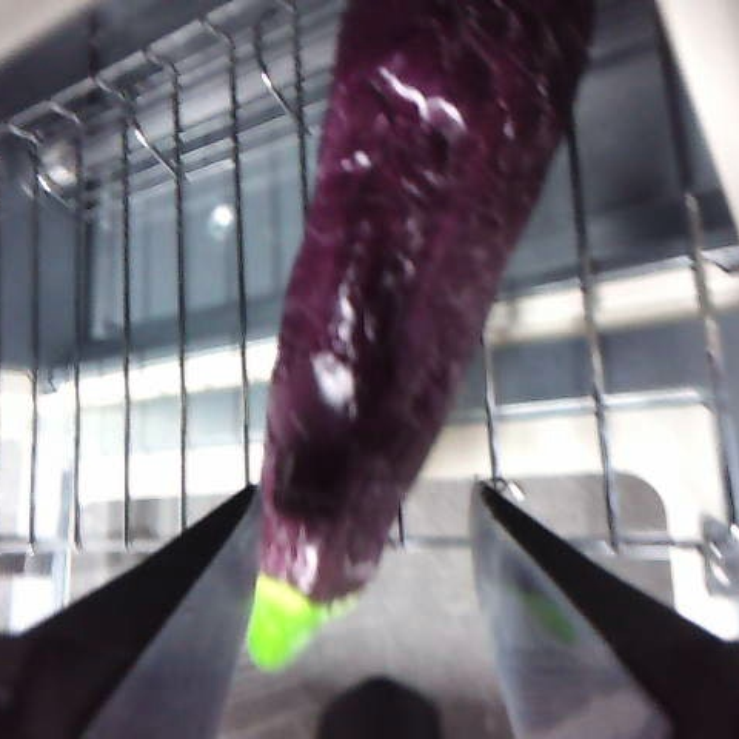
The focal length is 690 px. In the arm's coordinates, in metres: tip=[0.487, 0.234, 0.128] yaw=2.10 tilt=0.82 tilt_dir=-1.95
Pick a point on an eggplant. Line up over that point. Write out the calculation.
Eggplant: pixel (448, 116)
Spot straight below the gripper: (370, 501)
Error right in the image ≈ 0.029 m
Error up in the image ≈ 0.061 m
Image right, in the arm's axes = (cos(yaw), sin(yaw)) = (cos(2.10), sin(2.10)) = (-0.505, 0.863)
Image up, in the arm's axes = (-sin(yaw), cos(yaw)) = (-0.863, -0.505)
Move = error right × image right + error up × image up = 0.029 × (-0.505, 0.863) + 0.061 × (-0.863, -0.505) = (-0.067, -0.006) m
New position = tip + move = (0.487, 0.234) + (-0.067, -0.006) = (0.420, 0.228) m
Distance to move = √((-0.067)² + (-0.006)²) = 0.067 m
Lined up before moving (within 0.02 m)? 0.067 ≥ 0.02, so no
